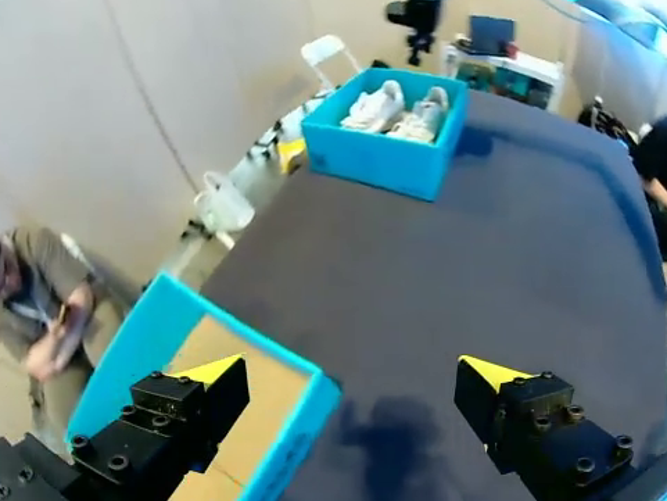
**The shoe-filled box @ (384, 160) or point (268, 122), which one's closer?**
The shoe-filled box @ (384, 160) sits closer.

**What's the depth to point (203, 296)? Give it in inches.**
I'd estimate 20.9 inches.

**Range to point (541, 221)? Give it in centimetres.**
Around 51.1 centimetres.

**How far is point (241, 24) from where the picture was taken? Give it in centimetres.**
The camera is 146.0 centimetres from point (241, 24).

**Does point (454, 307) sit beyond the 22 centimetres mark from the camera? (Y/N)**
Y.

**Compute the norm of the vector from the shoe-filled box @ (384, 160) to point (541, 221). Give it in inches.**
They're about 14.4 inches apart.

